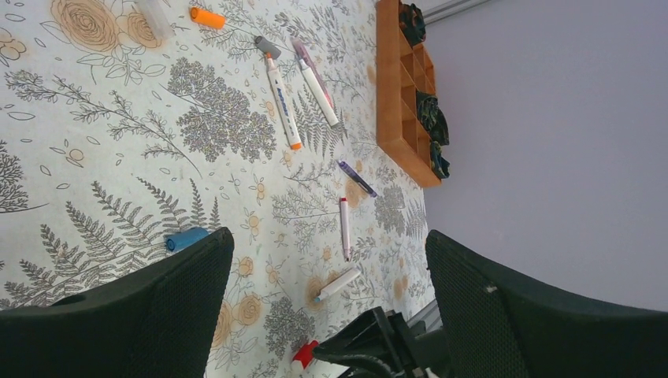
[request] fingertips to the purple pen at <344, 165> under 0.6 m?
[reply] Yes
[request] I need the approach-axis distance from the fingertips to the white pen at <272, 70>.
[reply] 0.266 m
[request] What's the left-right separation from the fingertips to the white pen at <272, 70>?
[reply] 0.069 m to the left
